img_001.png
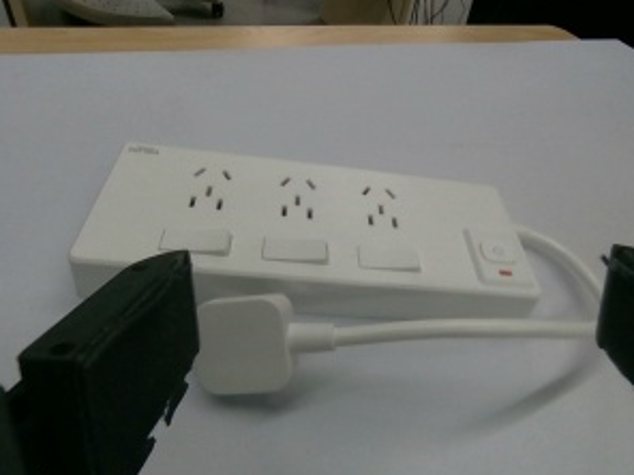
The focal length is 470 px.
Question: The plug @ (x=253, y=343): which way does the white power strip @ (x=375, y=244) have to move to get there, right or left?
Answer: Left.

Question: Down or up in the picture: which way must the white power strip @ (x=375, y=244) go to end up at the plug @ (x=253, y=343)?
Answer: Down.

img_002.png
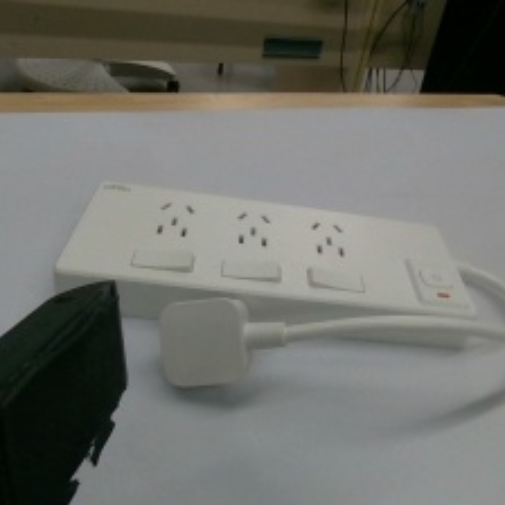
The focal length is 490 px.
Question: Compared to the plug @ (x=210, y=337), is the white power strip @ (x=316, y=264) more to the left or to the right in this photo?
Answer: Right.

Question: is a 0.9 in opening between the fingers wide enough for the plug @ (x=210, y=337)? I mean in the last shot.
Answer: No.

